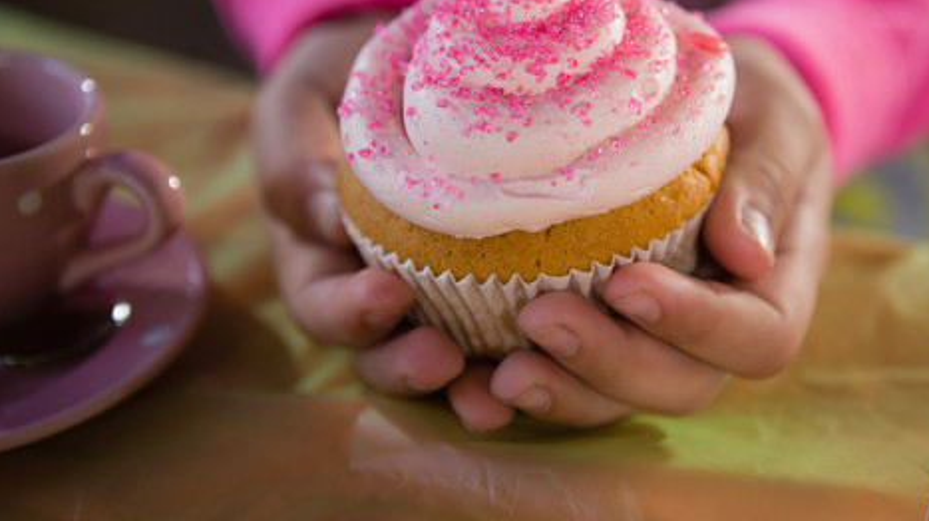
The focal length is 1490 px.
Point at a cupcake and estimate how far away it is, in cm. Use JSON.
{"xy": [530, 140], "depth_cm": 26.2}
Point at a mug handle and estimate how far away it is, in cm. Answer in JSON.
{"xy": [142, 191], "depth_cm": 29.7}
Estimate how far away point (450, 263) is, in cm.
27.4
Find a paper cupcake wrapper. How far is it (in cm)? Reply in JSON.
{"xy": [506, 299], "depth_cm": 27.7}
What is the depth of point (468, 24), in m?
0.272
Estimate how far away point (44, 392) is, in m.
0.286
